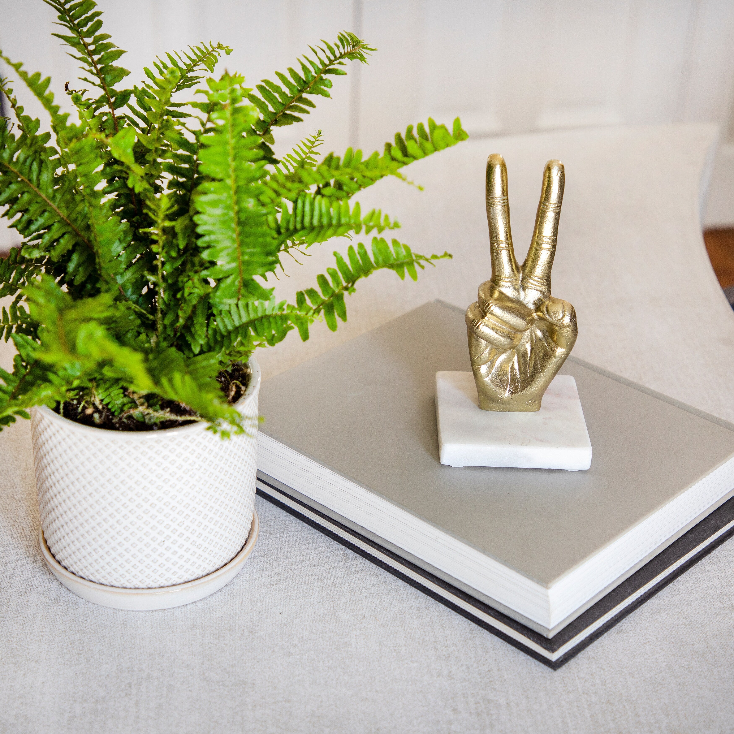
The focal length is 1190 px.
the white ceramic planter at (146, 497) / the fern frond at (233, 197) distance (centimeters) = 19
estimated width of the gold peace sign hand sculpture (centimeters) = 7
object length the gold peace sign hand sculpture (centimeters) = 17
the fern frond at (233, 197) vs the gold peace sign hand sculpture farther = gold peace sign hand sculpture
